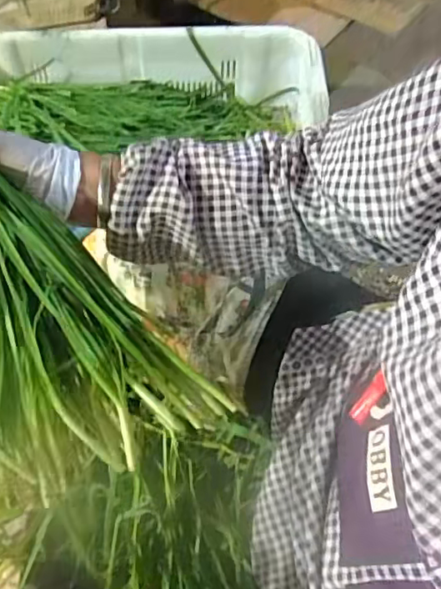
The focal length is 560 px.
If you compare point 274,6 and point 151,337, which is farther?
point 274,6

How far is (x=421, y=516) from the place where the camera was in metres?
0.315

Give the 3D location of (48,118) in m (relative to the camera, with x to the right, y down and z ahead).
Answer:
(-0.299, -0.307, 0.932)

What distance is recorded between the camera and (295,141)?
0.468 m

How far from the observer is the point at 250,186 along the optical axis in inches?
18.08

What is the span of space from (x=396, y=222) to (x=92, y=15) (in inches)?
44.08

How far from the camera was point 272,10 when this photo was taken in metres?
1.389

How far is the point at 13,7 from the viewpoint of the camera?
113.1 centimetres

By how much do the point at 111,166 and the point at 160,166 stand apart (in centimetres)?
4.6

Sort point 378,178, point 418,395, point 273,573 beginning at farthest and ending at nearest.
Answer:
point 273,573, point 378,178, point 418,395

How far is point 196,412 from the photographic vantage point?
0.443 metres

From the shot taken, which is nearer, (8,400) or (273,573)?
(8,400)

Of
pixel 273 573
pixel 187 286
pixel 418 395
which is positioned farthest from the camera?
pixel 187 286

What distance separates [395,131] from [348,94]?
1.272 meters

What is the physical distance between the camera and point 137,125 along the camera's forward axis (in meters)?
0.966

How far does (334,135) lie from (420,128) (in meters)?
0.108

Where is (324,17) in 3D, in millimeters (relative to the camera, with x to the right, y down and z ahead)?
(248, -667, 1334)

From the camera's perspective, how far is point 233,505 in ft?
2.300

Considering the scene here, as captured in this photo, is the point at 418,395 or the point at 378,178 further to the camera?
the point at 378,178

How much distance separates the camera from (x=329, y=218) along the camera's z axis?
0.433 m

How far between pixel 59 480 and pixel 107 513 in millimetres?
243

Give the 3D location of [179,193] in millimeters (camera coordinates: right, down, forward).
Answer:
(-34, -84, 452)

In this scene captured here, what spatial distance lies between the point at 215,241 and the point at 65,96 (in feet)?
2.142
